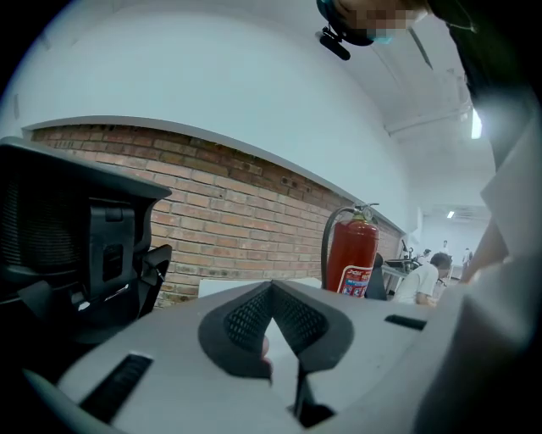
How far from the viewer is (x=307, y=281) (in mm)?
824

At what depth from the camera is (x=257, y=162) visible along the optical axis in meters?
0.683

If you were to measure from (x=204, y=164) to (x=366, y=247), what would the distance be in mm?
722

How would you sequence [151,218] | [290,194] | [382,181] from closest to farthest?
[151,218], [290,194], [382,181]

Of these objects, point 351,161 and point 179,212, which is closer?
point 179,212

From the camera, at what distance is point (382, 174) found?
3.767 ft

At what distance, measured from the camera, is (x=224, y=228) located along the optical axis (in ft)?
2.076

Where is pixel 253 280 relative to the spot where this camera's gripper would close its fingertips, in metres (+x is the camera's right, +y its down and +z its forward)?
(-0.104, 0.318, 0.598)

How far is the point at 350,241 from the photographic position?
284 mm

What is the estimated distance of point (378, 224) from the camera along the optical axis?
4.723ft

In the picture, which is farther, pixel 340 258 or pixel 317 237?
pixel 317 237

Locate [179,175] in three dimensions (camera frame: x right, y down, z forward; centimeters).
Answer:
(-43.2, -20.4, 52.3)

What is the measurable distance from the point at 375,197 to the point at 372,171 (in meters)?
0.266

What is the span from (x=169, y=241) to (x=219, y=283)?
12.90 inches

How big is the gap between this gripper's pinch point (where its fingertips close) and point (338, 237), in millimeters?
269

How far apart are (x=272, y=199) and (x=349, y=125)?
94.8cm

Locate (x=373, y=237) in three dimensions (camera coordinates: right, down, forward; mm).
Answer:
(256, 48, 265)

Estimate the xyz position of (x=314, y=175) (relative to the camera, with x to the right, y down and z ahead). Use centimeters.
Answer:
(26.1, -25.3, 70.1)

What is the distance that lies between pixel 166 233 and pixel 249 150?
56.5 centimetres

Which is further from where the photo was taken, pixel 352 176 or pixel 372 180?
pixel 372 180

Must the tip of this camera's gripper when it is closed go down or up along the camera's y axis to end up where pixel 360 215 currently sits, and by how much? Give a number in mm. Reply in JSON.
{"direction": "up", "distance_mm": 60}

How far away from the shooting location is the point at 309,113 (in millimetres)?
641

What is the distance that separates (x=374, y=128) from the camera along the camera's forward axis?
108.3 centimetres

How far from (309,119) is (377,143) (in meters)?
1.132

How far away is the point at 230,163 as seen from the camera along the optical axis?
62.3 cm

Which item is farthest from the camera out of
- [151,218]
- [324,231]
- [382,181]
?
[382,181]

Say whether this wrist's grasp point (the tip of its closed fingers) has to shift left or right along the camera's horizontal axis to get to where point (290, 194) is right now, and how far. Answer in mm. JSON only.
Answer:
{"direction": "right", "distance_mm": 119}
